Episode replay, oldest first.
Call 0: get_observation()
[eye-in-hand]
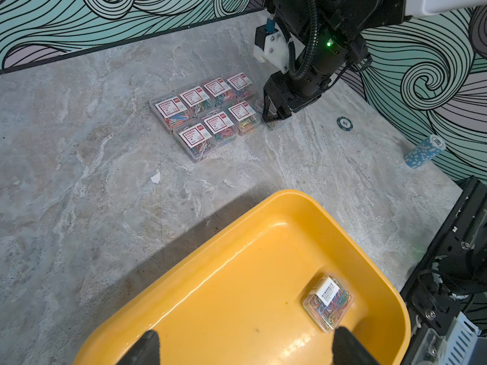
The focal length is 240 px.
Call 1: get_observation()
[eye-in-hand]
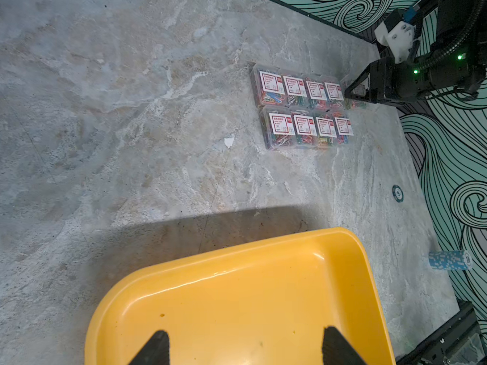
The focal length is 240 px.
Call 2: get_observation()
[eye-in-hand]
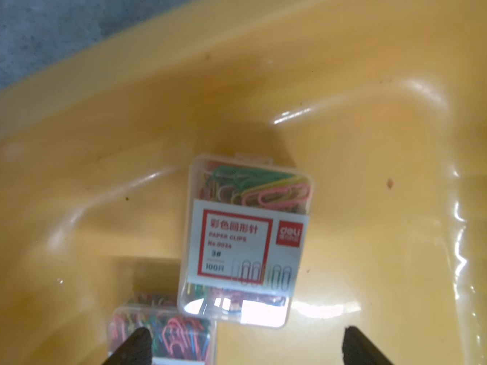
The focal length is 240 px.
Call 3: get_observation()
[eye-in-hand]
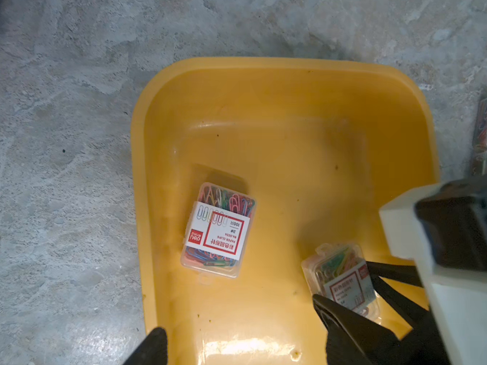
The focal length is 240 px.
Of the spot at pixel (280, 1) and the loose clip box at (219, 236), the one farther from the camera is the spot at pixel (280, 1).
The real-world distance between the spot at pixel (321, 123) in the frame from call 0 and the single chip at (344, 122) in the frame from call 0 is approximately 6.5 cm.
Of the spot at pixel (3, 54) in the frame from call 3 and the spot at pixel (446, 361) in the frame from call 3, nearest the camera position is the spot at pixel (446, 361) in the frame from call 3.
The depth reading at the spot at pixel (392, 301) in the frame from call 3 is 20.0 cm.
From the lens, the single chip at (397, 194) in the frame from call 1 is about 56.5 cm away.
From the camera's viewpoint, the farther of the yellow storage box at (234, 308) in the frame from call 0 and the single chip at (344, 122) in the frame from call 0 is the single chip.
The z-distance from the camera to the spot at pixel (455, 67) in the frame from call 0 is 54.0 cm.
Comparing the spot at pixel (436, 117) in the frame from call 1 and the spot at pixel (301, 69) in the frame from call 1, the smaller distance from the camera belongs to the spot at pixel (301, 69) in the frame from call 1.
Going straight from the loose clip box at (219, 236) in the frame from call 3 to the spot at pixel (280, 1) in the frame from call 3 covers 24.1 cm.
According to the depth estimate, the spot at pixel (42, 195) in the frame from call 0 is 34.9 cm from the camera.
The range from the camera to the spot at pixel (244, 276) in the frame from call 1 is 31.7 cm.
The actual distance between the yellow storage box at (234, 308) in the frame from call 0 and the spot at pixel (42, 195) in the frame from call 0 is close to 31.1 cm.
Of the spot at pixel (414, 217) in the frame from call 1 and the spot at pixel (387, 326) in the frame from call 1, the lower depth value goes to the spot at pixel (387, 326) in the frame from call 1.
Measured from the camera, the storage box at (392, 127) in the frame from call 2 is 11.9 cm away.
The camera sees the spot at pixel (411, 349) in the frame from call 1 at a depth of 44.1 cm.
